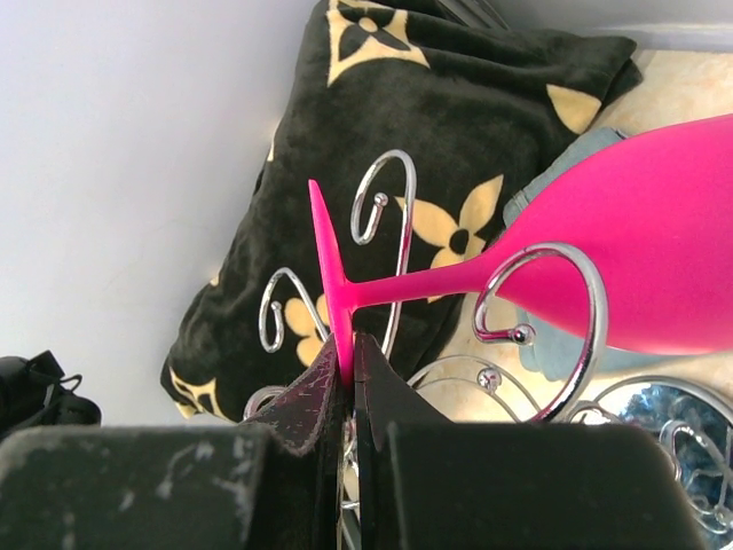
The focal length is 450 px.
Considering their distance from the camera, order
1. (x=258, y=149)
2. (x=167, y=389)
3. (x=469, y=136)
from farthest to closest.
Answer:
(x=167, y=389), (x=258, y=149), (x=469, y=136)

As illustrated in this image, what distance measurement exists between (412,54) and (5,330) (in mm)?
655

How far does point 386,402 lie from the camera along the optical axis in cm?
8.7

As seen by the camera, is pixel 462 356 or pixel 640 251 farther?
pixel 462 356

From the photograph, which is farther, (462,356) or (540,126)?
(462,356)

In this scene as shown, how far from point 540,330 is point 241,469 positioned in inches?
18.59

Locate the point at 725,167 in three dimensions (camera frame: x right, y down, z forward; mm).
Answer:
(93, -29, 115)

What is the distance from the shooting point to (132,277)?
0.658m

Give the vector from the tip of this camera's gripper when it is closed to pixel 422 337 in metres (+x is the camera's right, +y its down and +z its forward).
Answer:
(0.076, 0.056, 0.434)

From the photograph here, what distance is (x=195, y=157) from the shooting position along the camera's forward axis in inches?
24.22

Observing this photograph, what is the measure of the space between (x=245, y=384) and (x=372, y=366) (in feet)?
1.726

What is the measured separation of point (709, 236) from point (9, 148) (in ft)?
2.222

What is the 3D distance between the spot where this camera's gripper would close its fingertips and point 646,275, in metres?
0.087

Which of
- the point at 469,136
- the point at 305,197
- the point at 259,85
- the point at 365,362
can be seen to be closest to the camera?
the point at 365,362

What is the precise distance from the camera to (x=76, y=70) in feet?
1.701

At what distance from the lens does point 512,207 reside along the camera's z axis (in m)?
0.521

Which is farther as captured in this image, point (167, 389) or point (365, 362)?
point (167, 389)

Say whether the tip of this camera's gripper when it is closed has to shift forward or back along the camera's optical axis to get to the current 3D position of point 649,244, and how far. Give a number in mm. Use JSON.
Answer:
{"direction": "back", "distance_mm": 29}

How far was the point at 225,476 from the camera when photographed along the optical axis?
0.031m

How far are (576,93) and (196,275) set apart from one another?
0.569m

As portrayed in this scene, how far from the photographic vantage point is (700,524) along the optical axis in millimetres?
324

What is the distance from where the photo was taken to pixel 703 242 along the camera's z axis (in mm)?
116

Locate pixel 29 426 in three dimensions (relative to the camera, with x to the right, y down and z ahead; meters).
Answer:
(-0.276, 0.121, 0.362)

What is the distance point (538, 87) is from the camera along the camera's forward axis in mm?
479

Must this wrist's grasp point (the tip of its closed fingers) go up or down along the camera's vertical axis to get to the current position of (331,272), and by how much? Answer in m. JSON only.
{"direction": "up", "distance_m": 0.022}

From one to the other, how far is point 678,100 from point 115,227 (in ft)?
2.261

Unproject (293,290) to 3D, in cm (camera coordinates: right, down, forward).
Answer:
(-8.7, 1.4, 53.9)
